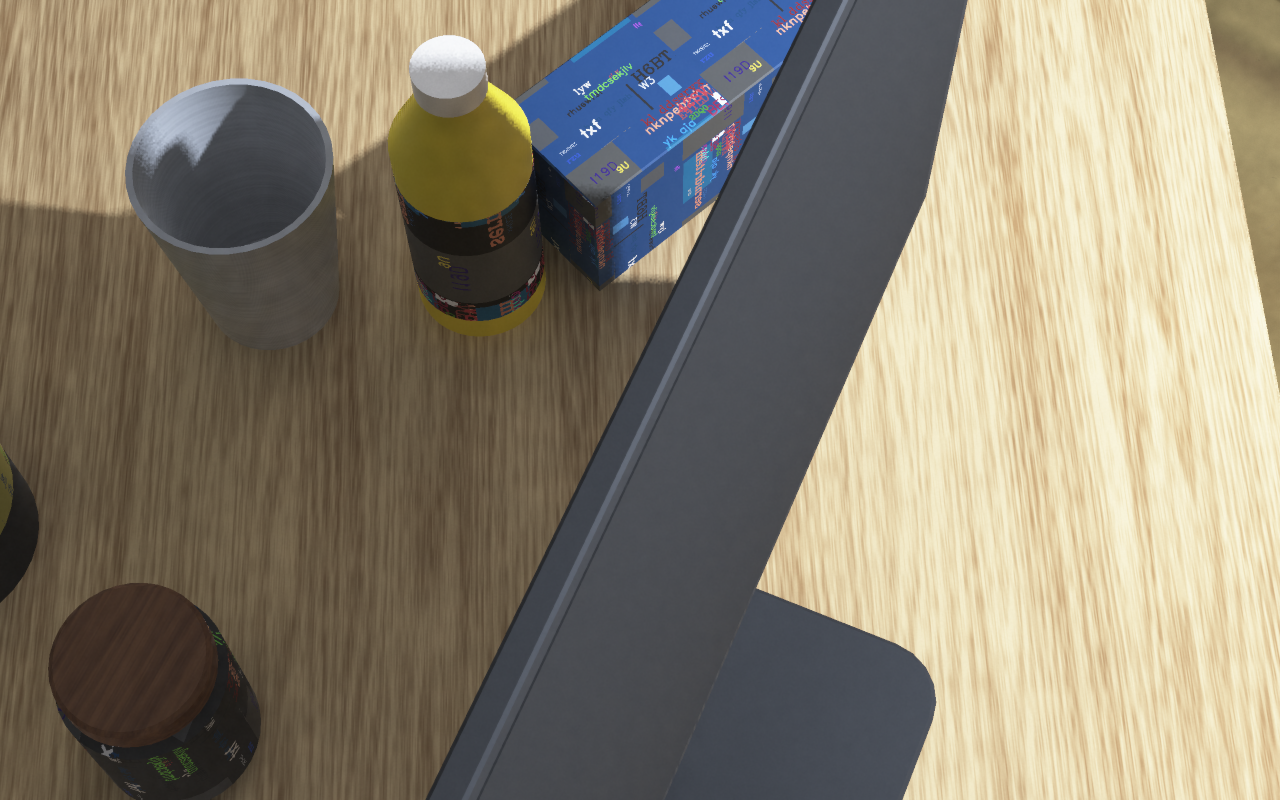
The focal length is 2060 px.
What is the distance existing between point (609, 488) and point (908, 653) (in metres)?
0.442

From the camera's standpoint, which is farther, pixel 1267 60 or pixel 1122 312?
pixel 1267 60

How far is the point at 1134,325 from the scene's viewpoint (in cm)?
94.2

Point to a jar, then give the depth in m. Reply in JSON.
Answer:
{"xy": [154, 693], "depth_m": 0.770}

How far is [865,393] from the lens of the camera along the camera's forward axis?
3.046ft

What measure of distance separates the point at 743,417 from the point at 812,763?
293 millimetres

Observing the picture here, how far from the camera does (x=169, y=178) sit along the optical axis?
2.930 ft

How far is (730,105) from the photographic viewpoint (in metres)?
0.911

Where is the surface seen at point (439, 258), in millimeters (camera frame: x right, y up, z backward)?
(-86, 61, -885)

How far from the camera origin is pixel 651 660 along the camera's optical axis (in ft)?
1.947

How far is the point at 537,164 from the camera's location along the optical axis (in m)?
0.909

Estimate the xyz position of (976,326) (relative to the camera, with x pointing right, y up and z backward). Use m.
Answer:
(0.154, 0.034, -0.943)

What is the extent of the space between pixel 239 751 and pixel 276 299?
19.4cm

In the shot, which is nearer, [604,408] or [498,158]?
[498,158]

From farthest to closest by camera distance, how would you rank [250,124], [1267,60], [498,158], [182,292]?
1. [1267,60]
2. [182,292]
3. [250,124]
4. [498,158]

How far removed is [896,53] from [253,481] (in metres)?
0.409

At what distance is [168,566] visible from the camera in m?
0.896

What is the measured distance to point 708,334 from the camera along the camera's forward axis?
0.485m
